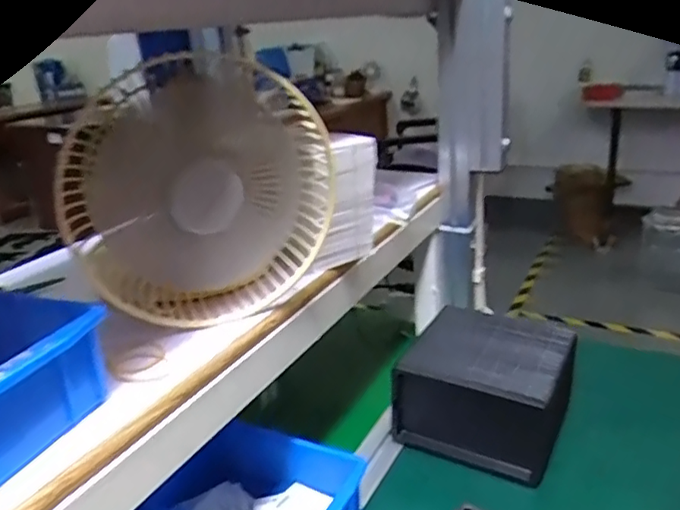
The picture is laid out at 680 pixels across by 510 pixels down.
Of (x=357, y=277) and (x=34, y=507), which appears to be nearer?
(x=34, y=507)

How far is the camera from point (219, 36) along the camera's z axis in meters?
0.84

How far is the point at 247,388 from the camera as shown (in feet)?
1.50

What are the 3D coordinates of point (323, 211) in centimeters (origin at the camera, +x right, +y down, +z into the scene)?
(-1.3, -3.6, 49.1)

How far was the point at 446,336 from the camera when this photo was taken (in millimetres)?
665

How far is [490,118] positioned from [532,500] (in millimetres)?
434

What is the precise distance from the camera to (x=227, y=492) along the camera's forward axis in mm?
605

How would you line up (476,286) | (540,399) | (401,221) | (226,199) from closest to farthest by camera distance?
(226,199)
(540,399)
(401,221)
(476,286)

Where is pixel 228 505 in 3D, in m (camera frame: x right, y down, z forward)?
(-0.109, 0.245, 0.583)

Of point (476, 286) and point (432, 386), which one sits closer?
point (432, 386)

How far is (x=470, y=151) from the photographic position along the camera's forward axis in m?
0.76

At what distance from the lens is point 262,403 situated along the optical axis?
3.547 ft

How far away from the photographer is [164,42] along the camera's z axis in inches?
33.57

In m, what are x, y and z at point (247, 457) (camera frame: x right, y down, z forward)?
(-0.094, 0.206, 0.607)

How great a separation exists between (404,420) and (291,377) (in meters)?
0.65

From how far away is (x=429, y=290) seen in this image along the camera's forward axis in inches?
33.16

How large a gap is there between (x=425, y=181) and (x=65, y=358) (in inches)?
23.04

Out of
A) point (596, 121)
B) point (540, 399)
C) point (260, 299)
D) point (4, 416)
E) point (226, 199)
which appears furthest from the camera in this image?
point (596, 121)

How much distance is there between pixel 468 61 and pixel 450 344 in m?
0.34

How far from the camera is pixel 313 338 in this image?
1.768 feet

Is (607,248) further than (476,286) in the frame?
Yes

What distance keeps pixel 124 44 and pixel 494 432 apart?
696mm

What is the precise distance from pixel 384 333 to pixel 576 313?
1.88 m
